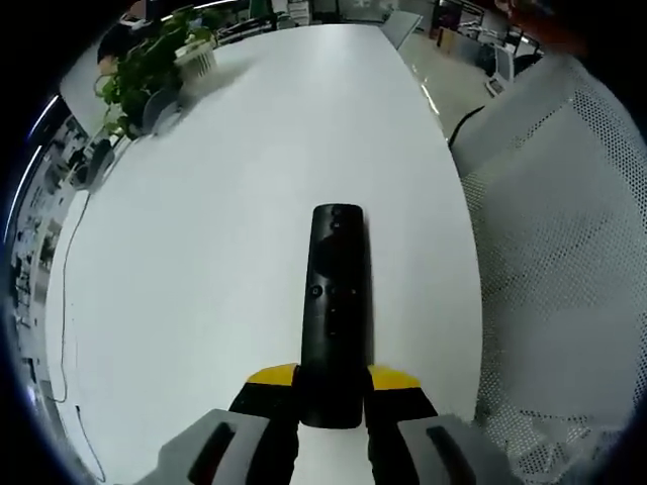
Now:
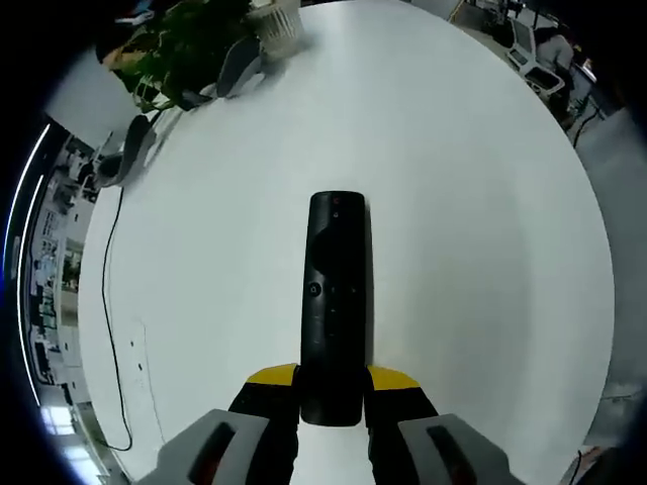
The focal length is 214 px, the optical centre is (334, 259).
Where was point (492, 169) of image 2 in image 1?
[245, 186]
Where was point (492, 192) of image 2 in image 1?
[230, 207]
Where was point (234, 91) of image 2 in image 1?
[154, 131]
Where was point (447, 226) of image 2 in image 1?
[183, 237]
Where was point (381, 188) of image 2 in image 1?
[166, 212]
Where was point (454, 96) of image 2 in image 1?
[270, 122]
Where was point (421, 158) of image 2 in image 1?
[195, 187]
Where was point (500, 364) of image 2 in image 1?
[195, 353]
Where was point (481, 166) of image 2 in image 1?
[235, 185]
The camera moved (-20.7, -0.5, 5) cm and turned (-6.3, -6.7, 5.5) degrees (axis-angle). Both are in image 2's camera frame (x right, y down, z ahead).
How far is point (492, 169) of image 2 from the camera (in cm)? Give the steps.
Match in image 1: (245, 186)
Lens distortion: too large to triangulate
Depth by eye ~ 13.4 cm
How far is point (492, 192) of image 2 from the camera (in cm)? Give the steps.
Match in image 1: (230, 207)
Lens distortion: too large to triangulate
Depth by eye ~ 13.0 cm
